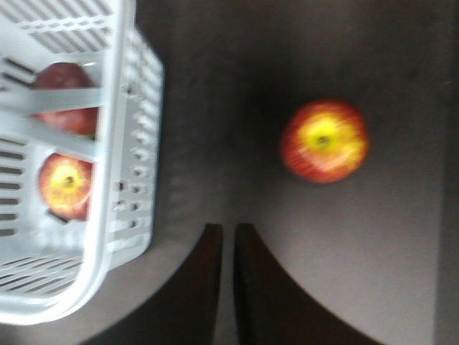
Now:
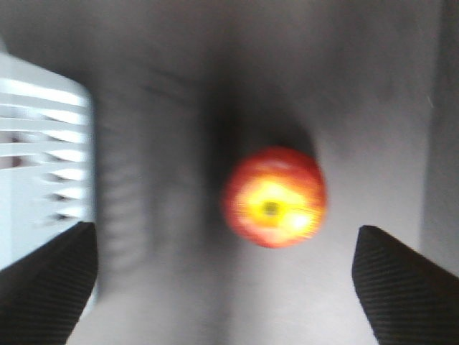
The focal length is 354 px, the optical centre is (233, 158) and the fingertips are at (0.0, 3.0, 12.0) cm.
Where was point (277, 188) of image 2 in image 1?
[331, 122]
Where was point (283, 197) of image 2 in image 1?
[336, 129]
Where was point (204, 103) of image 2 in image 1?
[260, 79]
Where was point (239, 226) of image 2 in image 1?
[297, 156]
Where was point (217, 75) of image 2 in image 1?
[273, 58]
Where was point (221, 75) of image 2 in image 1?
[276, 58]
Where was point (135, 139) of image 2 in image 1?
[197, 106]
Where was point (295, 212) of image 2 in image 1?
[345, 142]
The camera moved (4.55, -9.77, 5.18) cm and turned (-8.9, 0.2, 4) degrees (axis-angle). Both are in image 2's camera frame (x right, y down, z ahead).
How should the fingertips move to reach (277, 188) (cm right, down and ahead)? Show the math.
Same point in image 1: (331, 122)
Lens distortion: small
With the camera's turn undone = (331, 122) rotated by (8.9, -0.2, -4) degrees = (328, 58)
Shift in y = 58 - 188 = -130 px
Pixels from centre = 58 - 158 = -100 px
Depth = (focal length * move down - pixels from centre * move ahead) / shift = (354 * (-9.77) - (-100) * 5.18) / (-130) = (-3458.58 - (-518)) / (-130) = -2940.58 / (-130) = 22.6 cm
Right of the camera = (x - centre x) * depth / focal length = (277 - 233) * 22.6 / 354 = 2.8 cm
Down from the camera = (y - centre y) * depth / focal length = (188 - 158) * 22.6 / 354 = 1.9 cm
From the fingertips = (right, down, depth) - fingertips = (2.8, 1.9, 22.6) - (0.0, 3.0, 12.0) = (2.8, -1.1, 10.6) cm
Between the fingers? no
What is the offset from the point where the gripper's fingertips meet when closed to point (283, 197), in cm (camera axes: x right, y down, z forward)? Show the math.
Same point in image 1: (336, 129)
Lens distortion: small
With the camera's turn undone = (336, 129) rotated by (8.9, -0.2, -4) degrees = (333, 65)
Shift in y = 65 - 197 = -132 px
Pixels from centre = 65 - 158 = -93 px
Depth = (focal length * move down - pixels from centre * move ahead) / shift = (354 * (-9.77) - (-93) * 5.18) / (-132) = (-3458.58 - (-481.74)) / (-132) = -2976.84 / (-132) = 22.6 cm
Right of the camera = (x - centre x) * depth / focal length = (283 - 233) * 22.6 / 354 = 3.2 cm
Down from the camera = (y - centre y) * depth / focal length = (197 - 158) * 22.6 / 354 = 2.5 cm
From the fingertips = (right, down, depth) - fingertips = (3.2, 2.5, 22.6) - (0.0, 3.0, 12.0) = (3.2, -0.5, 10.6) cm
Between the fingers? no
